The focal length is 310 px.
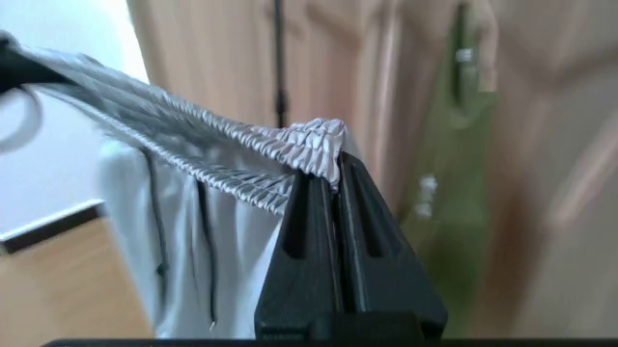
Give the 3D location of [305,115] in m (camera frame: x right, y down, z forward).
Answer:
(-0.005, -0.163, 0.853)

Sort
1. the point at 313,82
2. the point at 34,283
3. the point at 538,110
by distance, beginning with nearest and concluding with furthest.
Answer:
1. the point at 538,110
2. the point at 313,82
3. the point at 34,283

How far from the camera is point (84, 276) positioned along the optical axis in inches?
53.26

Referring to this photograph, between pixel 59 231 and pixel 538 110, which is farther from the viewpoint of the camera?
pixel 59 231

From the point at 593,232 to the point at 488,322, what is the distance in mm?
359

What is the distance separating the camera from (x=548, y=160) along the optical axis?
541mm

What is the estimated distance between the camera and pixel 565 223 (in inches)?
22.46

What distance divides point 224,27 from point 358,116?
45.2 cm

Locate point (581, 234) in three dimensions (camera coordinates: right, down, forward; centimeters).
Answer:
(49.2, 10.6, 56.2)

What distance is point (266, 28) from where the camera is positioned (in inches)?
30.28

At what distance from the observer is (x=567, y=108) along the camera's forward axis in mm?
495

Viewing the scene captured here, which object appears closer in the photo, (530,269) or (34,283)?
(530,269)

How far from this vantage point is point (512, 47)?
49.7cm

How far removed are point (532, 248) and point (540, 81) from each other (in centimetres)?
33.2

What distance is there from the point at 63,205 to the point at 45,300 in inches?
22.65

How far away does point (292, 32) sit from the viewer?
75.8cm

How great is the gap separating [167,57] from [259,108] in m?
0.42

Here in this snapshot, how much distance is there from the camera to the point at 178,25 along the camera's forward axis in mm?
956

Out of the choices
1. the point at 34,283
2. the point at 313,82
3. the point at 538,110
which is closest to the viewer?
the point at 538,110

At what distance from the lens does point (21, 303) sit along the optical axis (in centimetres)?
126.3

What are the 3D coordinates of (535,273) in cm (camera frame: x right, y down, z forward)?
(46.9, 20.1, 64.4)

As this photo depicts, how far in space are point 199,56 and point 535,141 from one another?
0.89m

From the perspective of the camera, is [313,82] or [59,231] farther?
[59,231]
